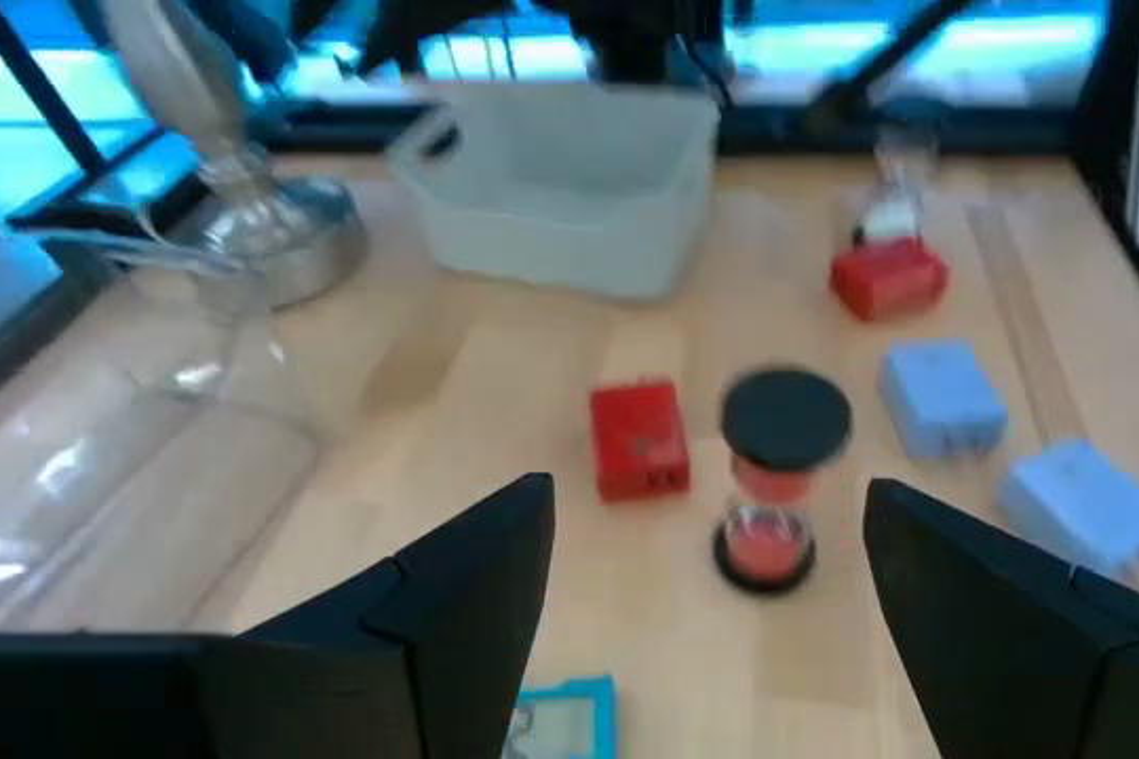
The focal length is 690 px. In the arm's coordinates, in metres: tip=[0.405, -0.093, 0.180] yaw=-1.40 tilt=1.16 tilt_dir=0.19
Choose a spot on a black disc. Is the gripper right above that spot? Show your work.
Black disc: at (785, 407)
Spot straight below the gripper: below the image
Error right in the image ≈ 0.036 m
Error up in the image ≈ 0.105 m
Image right, in the arm's axes = (cos(yaw), sin(yaw)) = (cos(-1.40), sin(-1.40)) = (0.170, -0.985)
Image up, in the arm's axes = (-sin(yaw), cos(yaw)) = (0.985, 0.170)
Move = error right × image right + error up × image up = 0.036 × (0.170, -0.985) + 0.105 × (0.985, 0.170) = (0.110, -0.018) m
Target = tip + move = (0.405, -0.093) + (0.110, -0.018) = (0.515, -0.111) m
Distance to move = √(0.110² + (-0.018)²) = 0.111 m
Lined up (within 0.02 m)? 0.111 ≥ 0.02, so no
